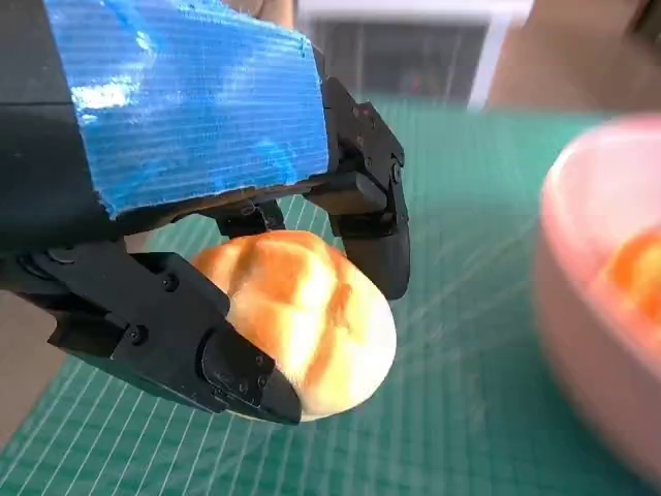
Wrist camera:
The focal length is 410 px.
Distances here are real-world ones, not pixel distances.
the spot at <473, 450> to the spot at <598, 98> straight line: 2.222 m.
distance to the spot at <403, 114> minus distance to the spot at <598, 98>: -1.460 m.
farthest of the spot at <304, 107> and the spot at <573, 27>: The spot at <573, 27>.
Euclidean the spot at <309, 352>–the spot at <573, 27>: 3.232 m.
